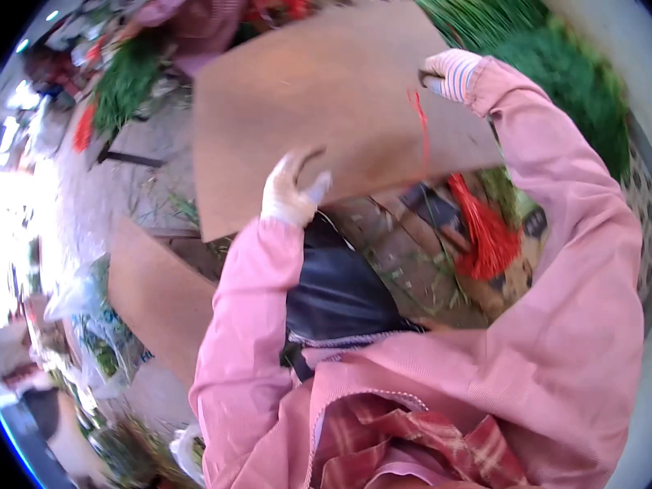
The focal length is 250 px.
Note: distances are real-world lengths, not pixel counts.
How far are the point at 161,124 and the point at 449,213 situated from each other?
4.863 ft

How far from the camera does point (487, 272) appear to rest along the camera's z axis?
2.163 feet

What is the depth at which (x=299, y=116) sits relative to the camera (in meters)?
0.418

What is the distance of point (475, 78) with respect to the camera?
0.627ft

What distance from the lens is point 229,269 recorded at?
297 mm

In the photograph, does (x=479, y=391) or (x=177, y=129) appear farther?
(x=177, y=129)

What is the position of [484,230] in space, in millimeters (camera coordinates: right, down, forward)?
(498, -46, 675)

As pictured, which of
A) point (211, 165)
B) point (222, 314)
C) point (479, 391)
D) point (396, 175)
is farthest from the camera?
point (211, 165)

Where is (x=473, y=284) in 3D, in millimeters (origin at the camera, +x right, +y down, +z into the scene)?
(490, 134, 722)

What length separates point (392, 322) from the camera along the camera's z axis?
1.336 feet

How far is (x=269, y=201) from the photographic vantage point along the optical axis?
0.307m

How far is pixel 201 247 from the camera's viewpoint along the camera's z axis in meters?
1.080

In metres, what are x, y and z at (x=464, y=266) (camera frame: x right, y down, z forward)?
(0.448, 0.069, 0.724)

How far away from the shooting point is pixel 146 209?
1084 millimetres

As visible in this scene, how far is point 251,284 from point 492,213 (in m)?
0.768

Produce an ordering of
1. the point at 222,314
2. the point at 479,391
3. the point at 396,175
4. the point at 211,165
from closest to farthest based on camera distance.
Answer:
the point at 479,391 < the point at 222,314 < the point at 396,175 < the point at 211,165

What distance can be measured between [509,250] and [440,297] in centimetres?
29.0

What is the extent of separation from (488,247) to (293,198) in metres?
0.661

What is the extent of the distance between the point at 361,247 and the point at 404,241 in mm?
143

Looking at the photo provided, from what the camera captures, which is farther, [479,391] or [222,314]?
[222,314]

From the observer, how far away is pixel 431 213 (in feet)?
2.473

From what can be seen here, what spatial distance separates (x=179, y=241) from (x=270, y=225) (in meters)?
0.779
